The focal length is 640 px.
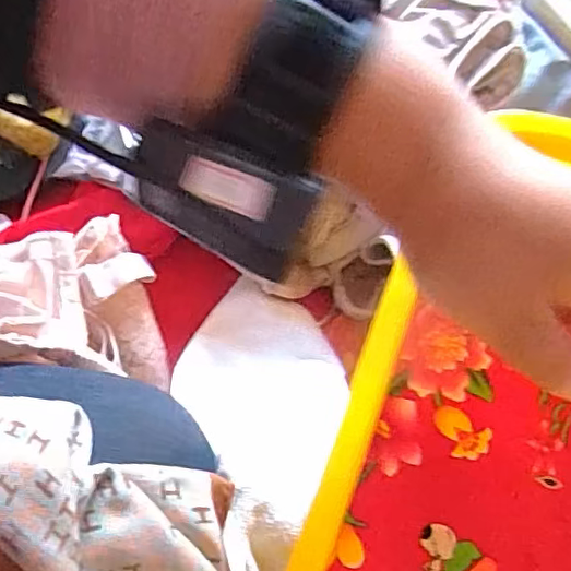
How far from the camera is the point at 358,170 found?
0.736ft

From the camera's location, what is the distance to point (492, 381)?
44.1cm

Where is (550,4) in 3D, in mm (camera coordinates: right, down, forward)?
(234, -246, 643)

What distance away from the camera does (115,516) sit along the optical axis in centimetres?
32.5

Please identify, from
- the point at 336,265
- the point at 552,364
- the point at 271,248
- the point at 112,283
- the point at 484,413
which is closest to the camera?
the point at 271,248

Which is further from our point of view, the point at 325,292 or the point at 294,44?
the point at 325,292

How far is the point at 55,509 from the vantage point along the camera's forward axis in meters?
0.295

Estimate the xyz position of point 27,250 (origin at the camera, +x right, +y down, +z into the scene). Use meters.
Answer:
(-0.190, -0.026, 0.462)

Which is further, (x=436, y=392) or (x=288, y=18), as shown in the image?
(x=436, y=392)

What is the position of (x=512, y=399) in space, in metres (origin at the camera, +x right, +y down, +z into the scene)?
(0.149, 0.077, 0.434)

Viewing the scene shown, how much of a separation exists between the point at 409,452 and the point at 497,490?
5.8 centimetres

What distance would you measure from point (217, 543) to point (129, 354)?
193mm

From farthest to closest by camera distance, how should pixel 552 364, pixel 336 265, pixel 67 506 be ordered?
1. pixel 336 265
2. pixel 67 506
3. pixel 552 364

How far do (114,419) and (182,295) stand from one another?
0.177 m

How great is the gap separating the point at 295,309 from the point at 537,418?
192mm

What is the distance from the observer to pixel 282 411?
49.2cm

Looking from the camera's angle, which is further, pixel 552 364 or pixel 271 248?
pixel 552 364

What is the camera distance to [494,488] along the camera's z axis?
0.404 metres

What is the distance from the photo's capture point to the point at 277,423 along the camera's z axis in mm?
489

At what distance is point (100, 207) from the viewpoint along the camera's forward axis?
1.700 feet

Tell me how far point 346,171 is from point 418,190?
2.4 centimetres

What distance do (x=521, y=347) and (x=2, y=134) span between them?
0.445 metres

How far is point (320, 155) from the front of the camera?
8.86 inches
